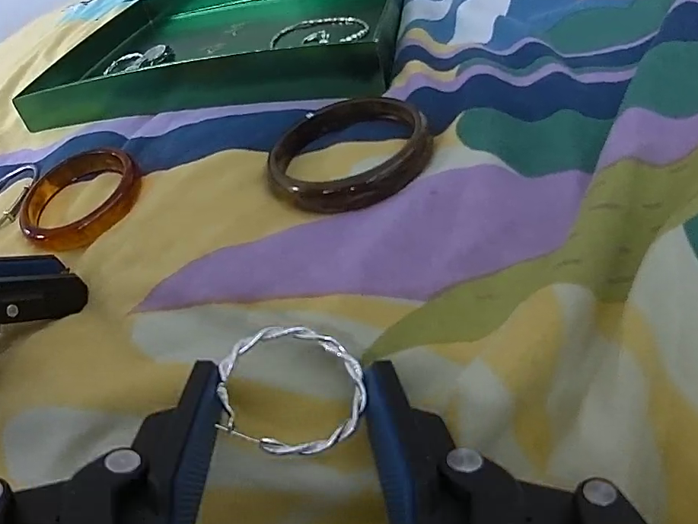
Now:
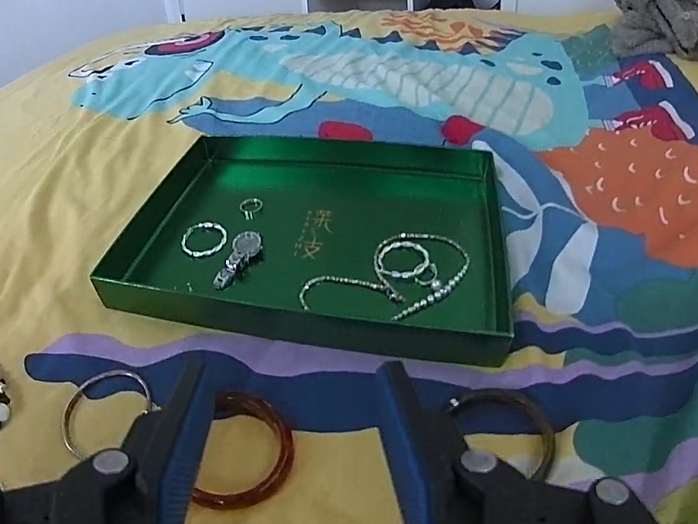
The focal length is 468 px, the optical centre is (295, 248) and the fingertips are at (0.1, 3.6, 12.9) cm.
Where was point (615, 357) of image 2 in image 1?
[528, 68]
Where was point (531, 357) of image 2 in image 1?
[413, 70]
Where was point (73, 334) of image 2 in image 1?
out of view
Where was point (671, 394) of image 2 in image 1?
[611, 98]
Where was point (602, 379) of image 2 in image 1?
[508, 85]
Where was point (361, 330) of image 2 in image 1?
[241, 85]
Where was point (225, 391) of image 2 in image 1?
[90, 152]
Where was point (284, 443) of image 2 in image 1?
[127, 181]
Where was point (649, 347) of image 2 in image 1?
[579, 62]
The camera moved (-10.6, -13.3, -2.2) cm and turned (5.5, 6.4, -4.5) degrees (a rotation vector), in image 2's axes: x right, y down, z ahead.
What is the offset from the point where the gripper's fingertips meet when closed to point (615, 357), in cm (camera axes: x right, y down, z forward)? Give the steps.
Match in image 1: (528, 68)
Lens distortion: too large to triangulate
Depth by eye ≈ 24.2 cm
Right of the camera ≈ 20.5 cm
Down from the camera ≈ 7.0 cm
From the fingertips = (right, down, depth) − fingertips = (20.5, 7.0, 24.2) − (0.1, 3.6, 12.9) = (20.4, 3.4, 11.3) cm
If I closed now, would that point be between the fingertips? no
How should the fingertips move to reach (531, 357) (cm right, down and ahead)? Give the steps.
Match in image 1: (413, 70)
Lens distortion: too large to triangulate
Depth by eye ≈ 26.0 cm
Right of the camera ≈ 14.8 cm
Down from the camera ≈ 6.8 cm
From the fingertips = (right, down, depth) − fingertips = (14.8, 6.8, 26.0) − (0.1, 3.6, 12.9) = (14.7, 3.2, 13.1) cm
If I closed now, would that point be between the fingertips? no
